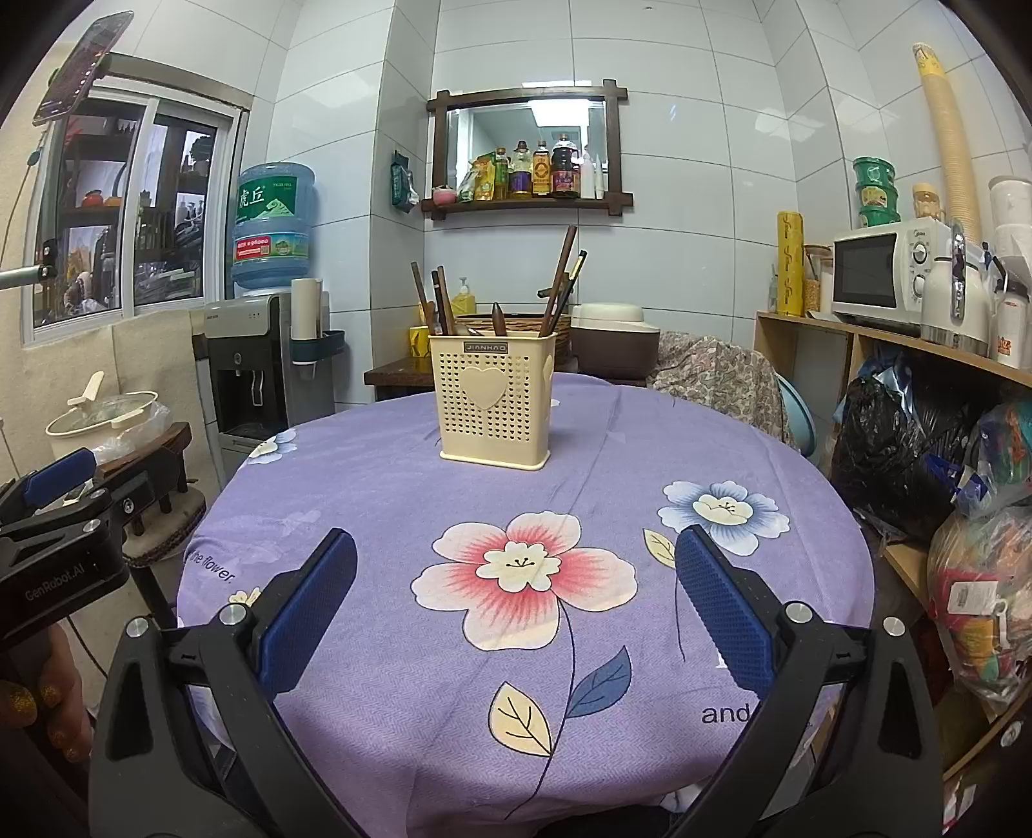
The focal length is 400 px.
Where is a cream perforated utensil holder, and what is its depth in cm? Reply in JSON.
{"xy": [492, 385], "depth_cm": 44.3}
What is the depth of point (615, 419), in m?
0.63
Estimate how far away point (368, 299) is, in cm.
110.0
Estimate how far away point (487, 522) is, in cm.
35.4
